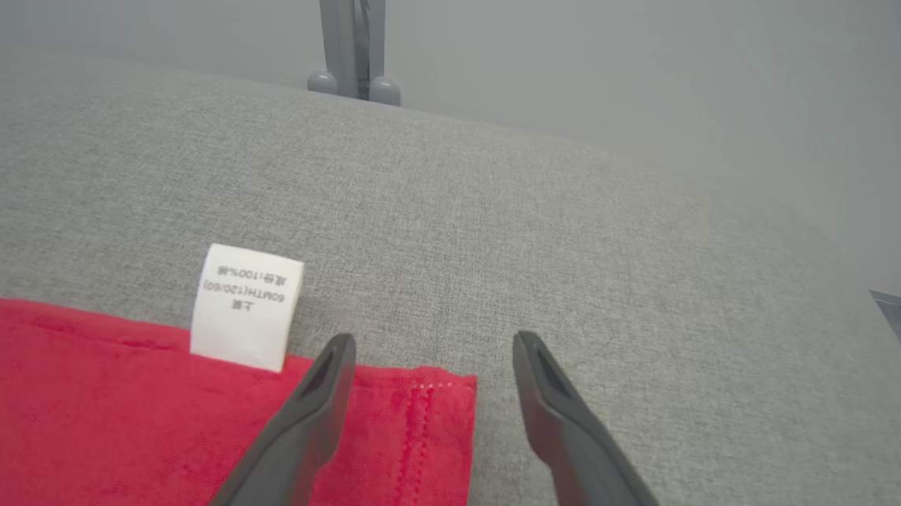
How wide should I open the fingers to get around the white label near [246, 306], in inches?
1.0 inches
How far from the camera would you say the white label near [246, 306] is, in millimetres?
102 millimetres
